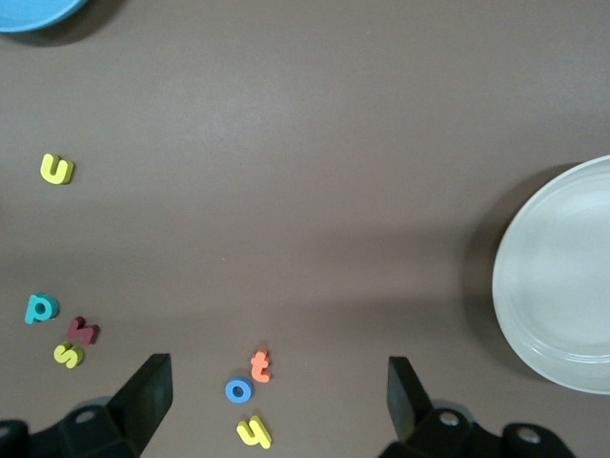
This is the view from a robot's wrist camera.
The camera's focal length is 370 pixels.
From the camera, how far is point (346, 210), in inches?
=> 12.8 in
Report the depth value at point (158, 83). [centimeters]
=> 32.1 cm
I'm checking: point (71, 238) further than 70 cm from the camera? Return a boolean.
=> false
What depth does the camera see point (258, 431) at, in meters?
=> 0.359 m
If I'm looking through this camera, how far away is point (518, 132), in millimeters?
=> 301 mm
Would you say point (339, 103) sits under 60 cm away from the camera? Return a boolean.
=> true
